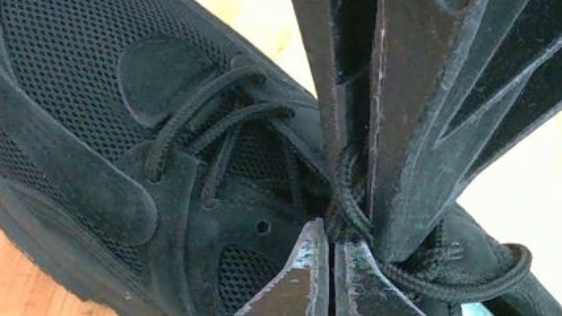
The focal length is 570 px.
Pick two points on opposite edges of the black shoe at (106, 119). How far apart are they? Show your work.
Physical size ≈ 9.3 cm
Endpoints: (14, 240), (196, 4)
Size in the image = sqrt((196 - 14)^2 + (240 - 4)^2) = 298 px
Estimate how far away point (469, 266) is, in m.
0.151
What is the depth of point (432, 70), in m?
0.090
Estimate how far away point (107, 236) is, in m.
0.150
